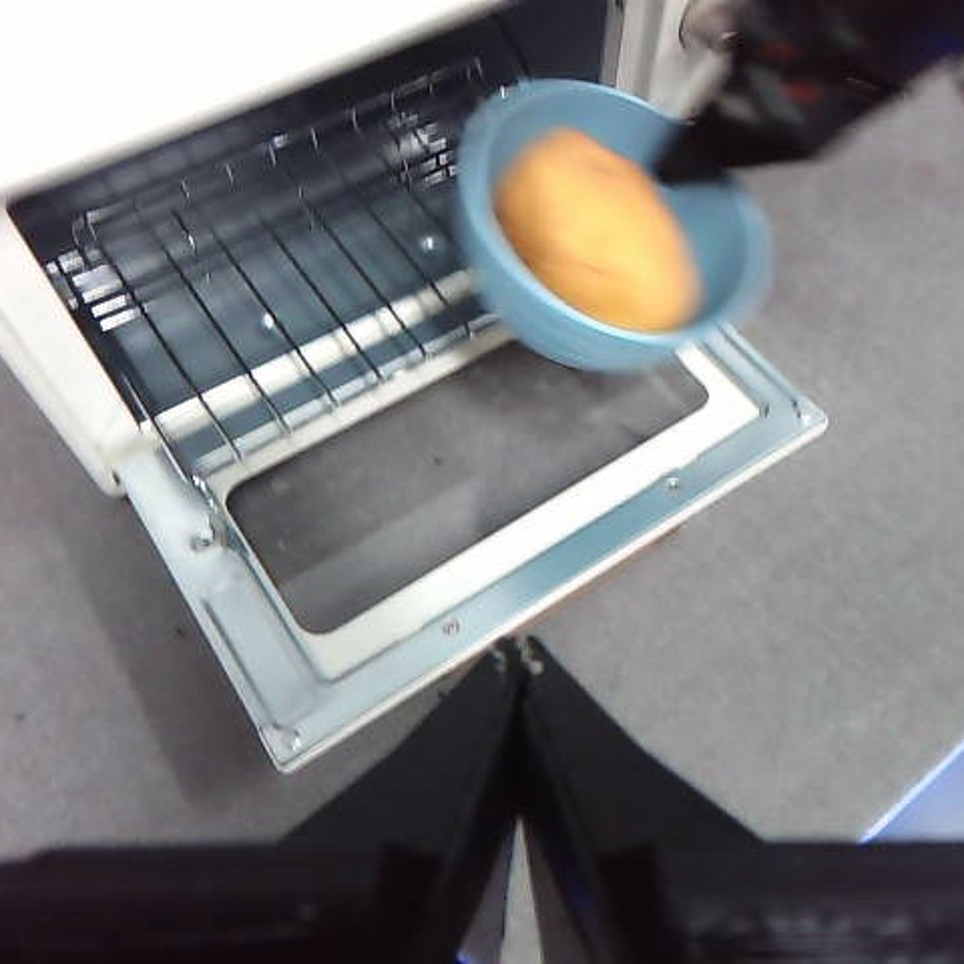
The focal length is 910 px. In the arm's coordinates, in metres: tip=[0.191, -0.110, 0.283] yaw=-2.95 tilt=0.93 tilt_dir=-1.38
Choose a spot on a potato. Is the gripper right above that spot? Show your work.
Potato: at (585, 215)
Going straight down, the gripper lands at: (524, 945)
Offset right in the image ~ 0.026 m
Offset up in the image ~ 0.245 m
Image right, in the arm's axes = (cos(yaw), sin(yaw)) = (cos(-2.95), sin(-2.95)) = (-0.982, -0.190)
Image up, in the arm's axes = (-sin(yaw), cos(yaw)) = (0.190, -0.982)
Move = offset right * image right + offset up * image up = 0.026 * (-0.982, -0.190) + 0.245 * (0.190, -0.982) = (0.021, -0.246) m
Goal = tip + move = (0.191, -0.110) + (0.021, -0.246) = (0.212, -0.356) m
Length of the move = sqrt(0.021**2 + (-0.246)**2) = 0.247 m
Lined up (within 0.02 m)? 0.247 >= 0.02, so no
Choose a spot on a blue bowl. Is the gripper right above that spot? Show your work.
Blue bowl: at (724, 221)
Going straight down, the gripper lands at: (524, 945)
Offset right in the image ~ 0.088 m
Offset up in the image ~ 0.262 m
Image right, in the arm's axes = (cos(yaw), sin(yaw)) = (cos(-2.95), sin(-2.95)) = (-0.982, -0.190)
Image up, in the arm's axes = (-sin(yaw), cos(yaw)) = (0.190, -0.982)
Move = offset right * image right + offset up * image up = 0.088 * (-0.982, -0.190) + 0.262 * (0.190, -0.982) = (-0.037, -0.274) m
Goal = tip + move = (0.191, -0.110) + (-0.037, -0.274) = (0.154, -0.384) m
Length of the move = sqrt((-0.037)**2 + (-0.274)**2) = 0.276 m
Lined up (within 0.02 m)? 0.276 >= 0.02, so no
